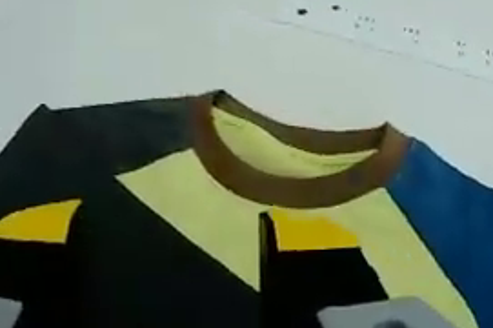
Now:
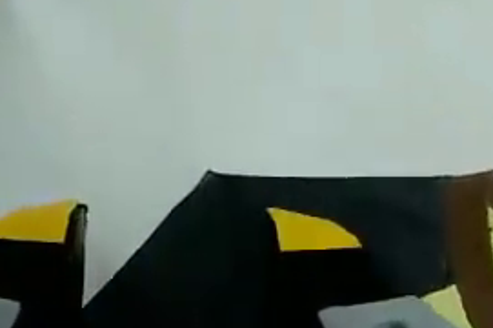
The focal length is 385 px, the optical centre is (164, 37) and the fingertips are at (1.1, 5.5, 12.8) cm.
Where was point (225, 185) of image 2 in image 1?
[55, 115]
